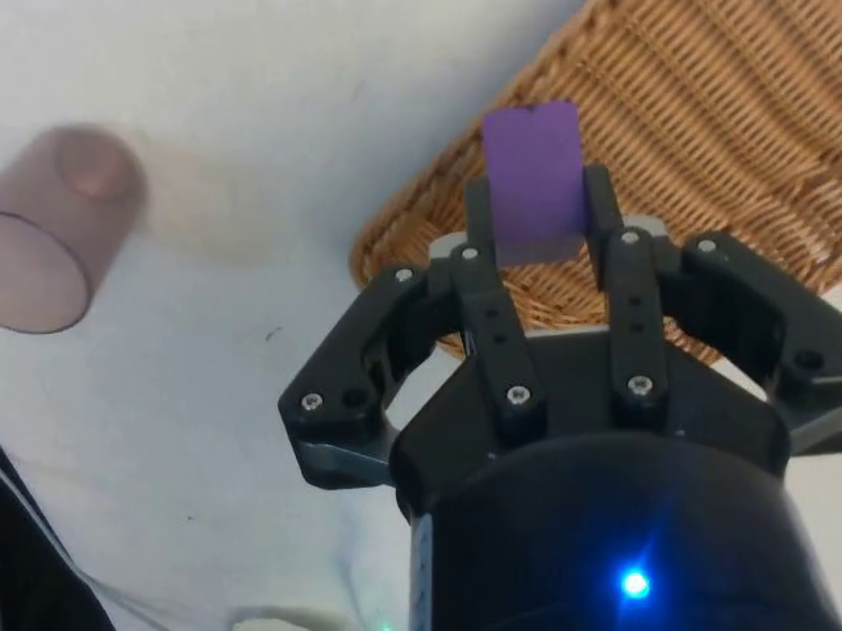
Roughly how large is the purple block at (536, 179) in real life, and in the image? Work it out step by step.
Actual size: about 4.1 cm
Opposite edges: (528, 108), (545, 260)
Size in the image = sqrt((545 - 528)^2 + (260 - 108)^2) = 153 px
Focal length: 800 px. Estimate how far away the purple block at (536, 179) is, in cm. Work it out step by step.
Distance = focal length * actual size / size in the image = 800 * 4.1 / 153 = 21.4 cm
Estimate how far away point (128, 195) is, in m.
0.41
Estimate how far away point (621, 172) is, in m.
0.40
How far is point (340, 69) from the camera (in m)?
0.39
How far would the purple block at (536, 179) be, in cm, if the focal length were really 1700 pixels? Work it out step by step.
Distance = focal length * actual size / size in the image = 1700 * 4.1 / 153 = 45.6 cm
